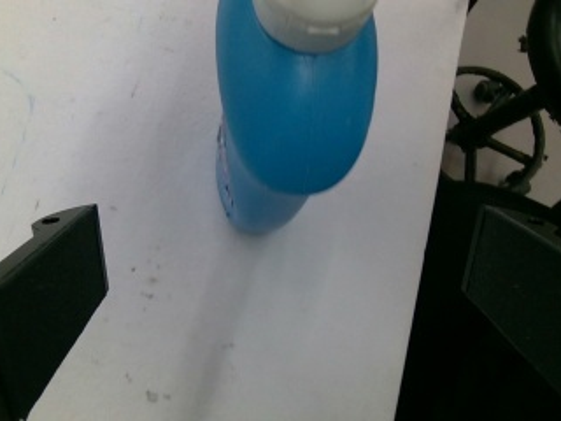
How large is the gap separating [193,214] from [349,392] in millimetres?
163

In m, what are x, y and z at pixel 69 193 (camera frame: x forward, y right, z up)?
(0.253, -0.147, 0.012)

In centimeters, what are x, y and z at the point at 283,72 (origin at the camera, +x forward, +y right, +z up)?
(10.6, 0.1, 3.8)

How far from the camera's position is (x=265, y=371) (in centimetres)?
25.7

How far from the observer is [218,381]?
0.251m

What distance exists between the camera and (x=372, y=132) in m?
0.296

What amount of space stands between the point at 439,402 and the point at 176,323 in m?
0.247

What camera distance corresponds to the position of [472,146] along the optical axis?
37.35 inches

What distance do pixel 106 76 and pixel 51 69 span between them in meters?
0.039

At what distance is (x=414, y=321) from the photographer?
0.357 m

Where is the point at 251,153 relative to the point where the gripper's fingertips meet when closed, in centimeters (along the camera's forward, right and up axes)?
(0.8, -1.0, 2.6)

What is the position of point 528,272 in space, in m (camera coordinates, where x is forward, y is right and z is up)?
(0.084, 0.052, -0.013)

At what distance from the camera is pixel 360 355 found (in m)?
0.269

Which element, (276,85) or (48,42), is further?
(48,42)

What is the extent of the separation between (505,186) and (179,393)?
97.5 centimetres

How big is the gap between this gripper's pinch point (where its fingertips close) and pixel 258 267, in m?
0.157

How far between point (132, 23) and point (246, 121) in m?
0.222

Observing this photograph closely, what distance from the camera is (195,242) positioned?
0.859ft

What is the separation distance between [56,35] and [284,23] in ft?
0.836

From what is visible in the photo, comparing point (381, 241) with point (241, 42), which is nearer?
point (241, 42)

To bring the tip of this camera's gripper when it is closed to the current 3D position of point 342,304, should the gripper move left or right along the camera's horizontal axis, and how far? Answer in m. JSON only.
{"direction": "right", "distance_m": 0.043}

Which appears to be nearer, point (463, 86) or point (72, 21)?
point (72, 21)

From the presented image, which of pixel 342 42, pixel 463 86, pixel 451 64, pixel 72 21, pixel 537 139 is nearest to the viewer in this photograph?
pixel 342 42

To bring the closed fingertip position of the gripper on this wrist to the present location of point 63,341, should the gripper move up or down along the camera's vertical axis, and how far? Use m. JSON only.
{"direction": "down", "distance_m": 0.020}

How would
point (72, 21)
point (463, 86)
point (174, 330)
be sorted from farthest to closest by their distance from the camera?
point (463, 86), point (72, 21), point (174, 330)

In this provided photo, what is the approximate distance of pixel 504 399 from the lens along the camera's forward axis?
1.080 feet

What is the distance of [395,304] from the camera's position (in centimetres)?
27.9
